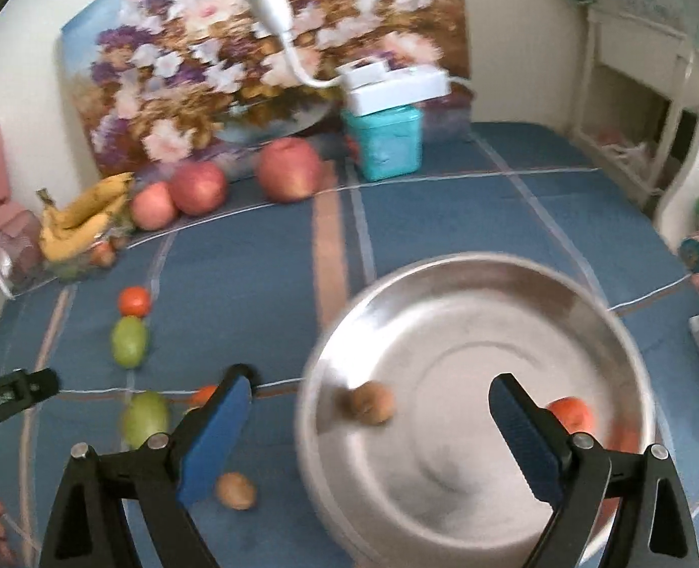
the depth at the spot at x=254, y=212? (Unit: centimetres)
About 35.6cm from the camera.

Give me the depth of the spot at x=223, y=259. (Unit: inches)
Looks like 12.3in.

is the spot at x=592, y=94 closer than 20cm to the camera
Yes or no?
no

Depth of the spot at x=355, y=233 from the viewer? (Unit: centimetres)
Somewhere near 30.0cm.

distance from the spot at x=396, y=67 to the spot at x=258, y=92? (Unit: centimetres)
roughly 18.4cm

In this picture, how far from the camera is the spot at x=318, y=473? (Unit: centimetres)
Somewhere near 15.2cm.

